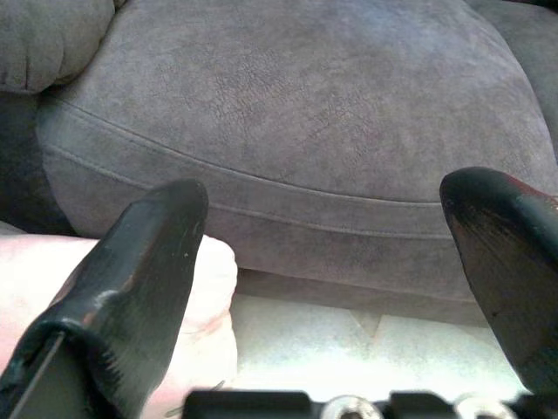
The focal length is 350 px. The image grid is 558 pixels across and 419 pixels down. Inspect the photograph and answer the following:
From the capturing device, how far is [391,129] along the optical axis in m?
0.33

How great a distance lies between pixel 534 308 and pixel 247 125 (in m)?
0.27

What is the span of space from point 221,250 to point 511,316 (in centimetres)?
29.4

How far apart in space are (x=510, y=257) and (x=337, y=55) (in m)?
0.31

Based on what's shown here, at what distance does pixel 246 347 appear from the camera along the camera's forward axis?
592mm

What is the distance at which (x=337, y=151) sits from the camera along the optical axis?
0.32 meters

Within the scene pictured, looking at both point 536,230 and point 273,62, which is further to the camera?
point 273,62

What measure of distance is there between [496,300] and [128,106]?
0.30 metres

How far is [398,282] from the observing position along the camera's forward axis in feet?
1.35

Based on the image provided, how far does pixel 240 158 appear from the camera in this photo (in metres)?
0.31

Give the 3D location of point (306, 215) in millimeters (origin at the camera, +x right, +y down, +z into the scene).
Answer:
(26, 15, 336)

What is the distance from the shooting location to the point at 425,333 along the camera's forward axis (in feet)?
2.21

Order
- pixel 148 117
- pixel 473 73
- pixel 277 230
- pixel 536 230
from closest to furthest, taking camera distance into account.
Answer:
pixel 536 230, pixel 148 117, pixel 277 230, pixel 473 73

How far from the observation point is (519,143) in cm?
36.0

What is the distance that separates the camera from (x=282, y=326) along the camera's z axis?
627 mm

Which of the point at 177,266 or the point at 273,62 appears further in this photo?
the point at 273,62

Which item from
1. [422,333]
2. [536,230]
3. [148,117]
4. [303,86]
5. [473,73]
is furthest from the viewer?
[422,333]

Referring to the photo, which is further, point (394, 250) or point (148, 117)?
point (394, 250)

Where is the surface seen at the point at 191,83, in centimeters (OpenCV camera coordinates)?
(-7.7, -10.2, 30.8)

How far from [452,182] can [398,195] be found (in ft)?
0.80

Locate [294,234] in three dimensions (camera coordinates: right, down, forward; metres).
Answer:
(0.015, 0.035, 0.354)

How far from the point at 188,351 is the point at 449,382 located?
1.681 ft

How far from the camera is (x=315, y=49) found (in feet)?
1.13
